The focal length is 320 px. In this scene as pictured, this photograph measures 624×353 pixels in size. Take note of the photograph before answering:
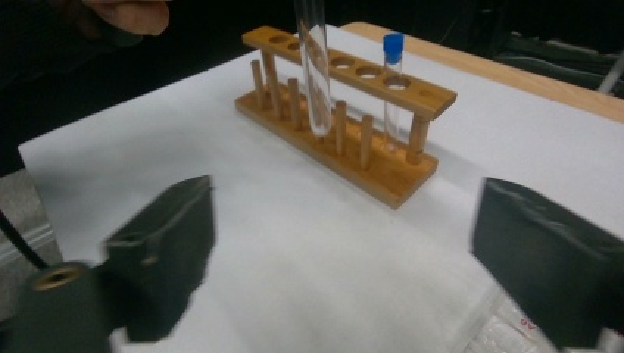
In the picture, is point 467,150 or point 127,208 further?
point 467,150

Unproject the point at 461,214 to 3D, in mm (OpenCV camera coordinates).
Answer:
(128, 32, 271)

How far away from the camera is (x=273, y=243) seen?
26.1 centimetres

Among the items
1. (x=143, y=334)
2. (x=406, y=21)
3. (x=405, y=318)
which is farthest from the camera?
(x=406, y=21)

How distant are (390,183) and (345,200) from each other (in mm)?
43

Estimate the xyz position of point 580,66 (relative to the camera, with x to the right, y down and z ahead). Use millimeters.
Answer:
(1370, -555, 1616)

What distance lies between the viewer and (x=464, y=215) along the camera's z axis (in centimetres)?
27.0

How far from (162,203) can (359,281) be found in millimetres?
187

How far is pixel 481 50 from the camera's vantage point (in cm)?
151.3

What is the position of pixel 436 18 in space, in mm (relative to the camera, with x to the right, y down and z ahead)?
(551, -695, 1401)

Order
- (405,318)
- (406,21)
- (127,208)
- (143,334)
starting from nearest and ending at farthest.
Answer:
(143,334) < (405,318) < (127,208) < (406,21)

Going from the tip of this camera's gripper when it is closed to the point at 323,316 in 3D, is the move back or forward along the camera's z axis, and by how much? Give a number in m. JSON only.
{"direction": "forward", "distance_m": 0.104}

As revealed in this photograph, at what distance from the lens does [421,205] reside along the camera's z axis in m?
0.281

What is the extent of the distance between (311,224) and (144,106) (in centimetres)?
30.4

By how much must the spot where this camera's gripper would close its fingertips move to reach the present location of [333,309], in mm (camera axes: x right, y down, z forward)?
(6, 86, 108)

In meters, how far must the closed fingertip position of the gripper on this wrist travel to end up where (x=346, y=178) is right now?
0.196

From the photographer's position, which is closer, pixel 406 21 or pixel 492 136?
pixel 492 136

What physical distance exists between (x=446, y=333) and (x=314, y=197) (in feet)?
0.484

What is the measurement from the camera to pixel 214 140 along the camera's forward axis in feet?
1.198

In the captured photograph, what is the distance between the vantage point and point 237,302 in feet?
0.745

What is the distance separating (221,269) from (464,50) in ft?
5.237

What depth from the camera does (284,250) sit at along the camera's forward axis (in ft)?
0.840

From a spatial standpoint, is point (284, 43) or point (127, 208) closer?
point (127, 208)

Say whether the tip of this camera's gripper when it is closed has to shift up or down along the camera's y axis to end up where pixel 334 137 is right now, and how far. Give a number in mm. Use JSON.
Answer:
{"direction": "up", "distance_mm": 46}

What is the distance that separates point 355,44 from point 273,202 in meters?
0.353

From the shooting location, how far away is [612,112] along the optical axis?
1.280 feet

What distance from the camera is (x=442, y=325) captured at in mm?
208
